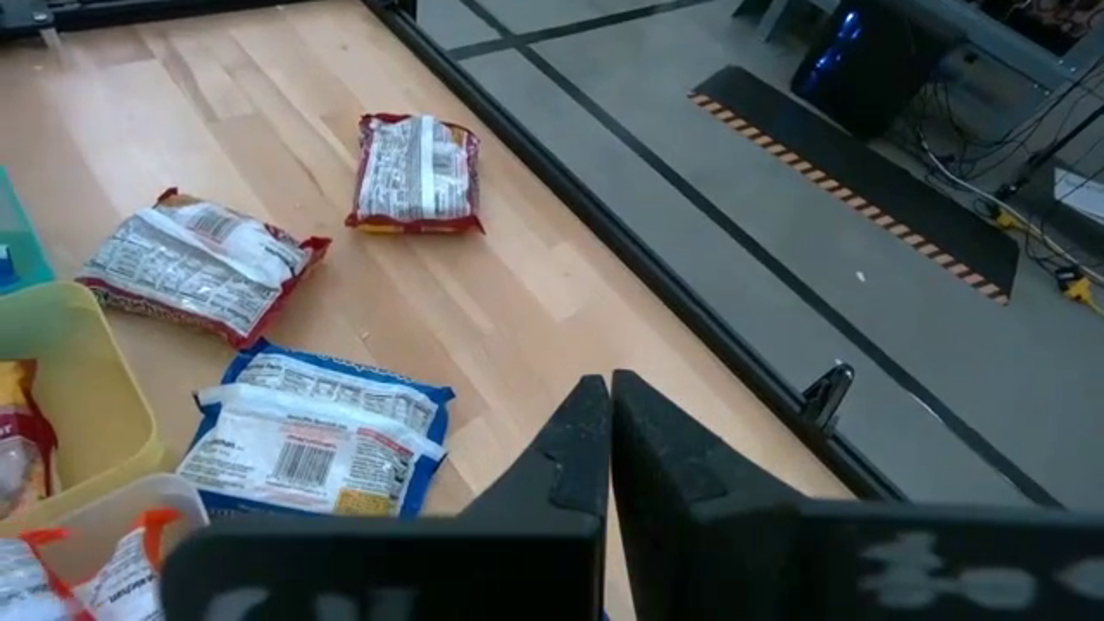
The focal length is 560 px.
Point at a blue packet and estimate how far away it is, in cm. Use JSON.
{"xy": [316, 376], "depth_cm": 36.3}
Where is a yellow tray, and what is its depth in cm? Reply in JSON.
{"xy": [56, 330], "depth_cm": 32.9}
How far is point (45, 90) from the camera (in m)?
0.489
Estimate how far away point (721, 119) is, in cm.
243.6
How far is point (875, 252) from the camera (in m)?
2.140
